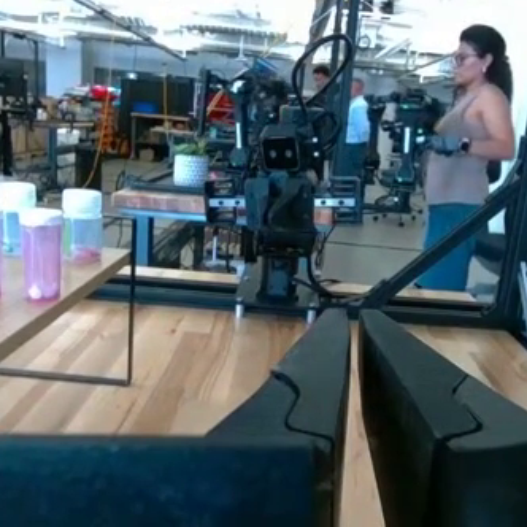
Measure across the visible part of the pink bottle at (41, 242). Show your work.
Real span ≈ 6.2 cm
Opposite edges: (41, 208), (41, 299)
Span in the image = 299 − 208 = 91 px
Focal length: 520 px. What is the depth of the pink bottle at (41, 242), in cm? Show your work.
Depth = focal length × real span ÷ span in the image = 520 × 6.2 ÷ 91 = 35.4 cm
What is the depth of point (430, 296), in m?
0.877
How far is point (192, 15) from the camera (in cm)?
426.2
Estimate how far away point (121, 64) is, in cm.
440.9
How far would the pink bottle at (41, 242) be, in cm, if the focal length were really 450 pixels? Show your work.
Depth = focal length × real span ÷ span in the image = 450 × 6.2 ÷ 91 = 30.7 cm
